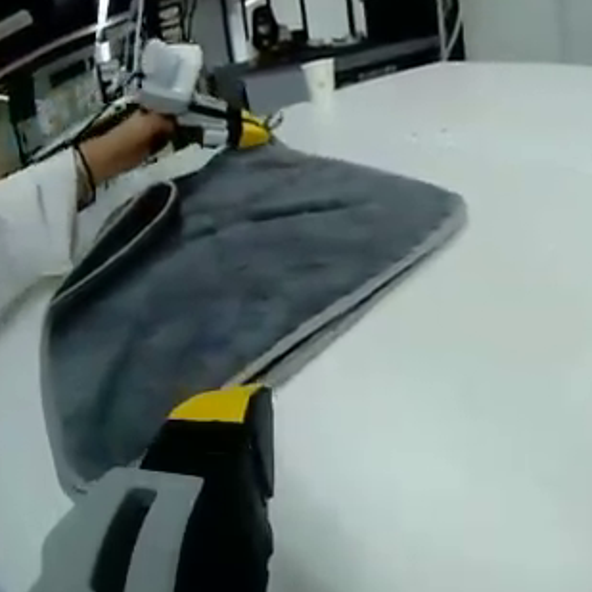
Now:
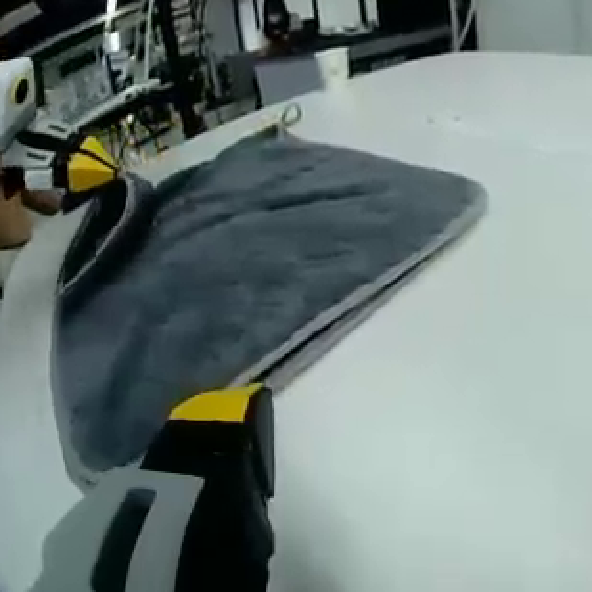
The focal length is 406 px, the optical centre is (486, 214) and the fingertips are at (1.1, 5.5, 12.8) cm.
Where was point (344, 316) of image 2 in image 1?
[325, 327]
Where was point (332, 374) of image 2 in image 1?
[317, 382]
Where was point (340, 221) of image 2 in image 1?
[322, 233]
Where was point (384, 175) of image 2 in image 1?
[366, 187]
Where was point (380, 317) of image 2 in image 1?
[361, 327]
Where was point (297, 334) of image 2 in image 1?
[280, 344]
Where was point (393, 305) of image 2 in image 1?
[374, 316]
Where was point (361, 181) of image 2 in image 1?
[343, 193]
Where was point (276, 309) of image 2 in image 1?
[260, 320]
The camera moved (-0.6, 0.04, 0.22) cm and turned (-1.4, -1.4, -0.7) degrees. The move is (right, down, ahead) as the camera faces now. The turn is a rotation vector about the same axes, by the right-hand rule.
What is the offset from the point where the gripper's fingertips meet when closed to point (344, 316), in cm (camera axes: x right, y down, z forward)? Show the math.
Match in image 1: (325, 327)
Lens distortion: too large to triangulate
Estimated depth ≈ 19.3 cm
Right of the camera ≈ -7.2 cm
Down from the camera ≈ 5.2 cm
Offset = (right, down, depth) − fingertips = (-7.2, 5.2, 19.3) − (1.1, 5.5, 12.8) = (-8.3, -0.3, 6.5) cm
Would the fingertips close on that exact spot? no
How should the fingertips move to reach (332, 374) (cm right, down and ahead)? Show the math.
Match in image 1: (317, 382)
Lens distortion: too large to triangulate
Estimated depth ≈ 16.2 cm
Right of the camera ≈ -6.9 cm
Down from the camera ≈ 7.1 cm
Offset = (right, down, depth) − fingertips = (-6.9, 7.1, 16.2) − (1.1, 5.5, 12.8) = (-8.0, 1.6, 3.4) cm
Would the fingertips close on that exact spot? no
